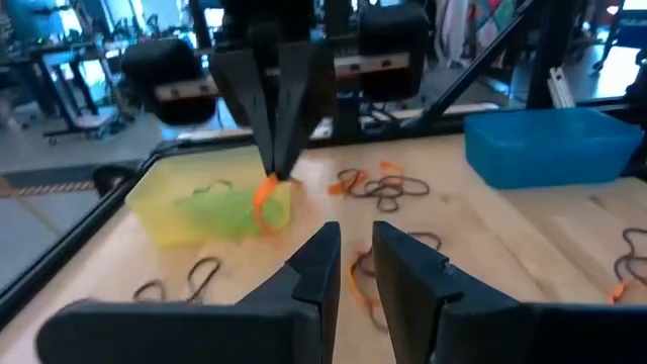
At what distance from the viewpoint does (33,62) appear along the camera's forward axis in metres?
3.433

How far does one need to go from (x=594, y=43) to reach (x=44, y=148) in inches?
231.27

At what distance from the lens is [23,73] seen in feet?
11.626

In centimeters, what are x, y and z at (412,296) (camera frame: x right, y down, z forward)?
(1.9, 2.4, 7.1)

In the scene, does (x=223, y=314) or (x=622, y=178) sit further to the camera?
(x=622, y=178)

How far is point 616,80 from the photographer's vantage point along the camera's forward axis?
290.5 cm

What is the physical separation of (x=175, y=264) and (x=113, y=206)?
0.620 ft

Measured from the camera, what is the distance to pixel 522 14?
532 mm

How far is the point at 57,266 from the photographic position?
14.38 inches

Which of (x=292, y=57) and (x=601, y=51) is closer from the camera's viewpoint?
(x=292, y=57)

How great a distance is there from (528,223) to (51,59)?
4662 mm

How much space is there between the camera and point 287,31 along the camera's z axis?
0.202 metres

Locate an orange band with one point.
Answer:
(265,197)

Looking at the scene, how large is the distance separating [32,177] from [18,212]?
2.211ft

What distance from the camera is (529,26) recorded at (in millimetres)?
540

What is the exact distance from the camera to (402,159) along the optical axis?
545mm

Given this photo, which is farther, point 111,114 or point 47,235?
point 111,114

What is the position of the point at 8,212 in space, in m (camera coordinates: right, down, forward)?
(-2.228, 0.193, 2.275)
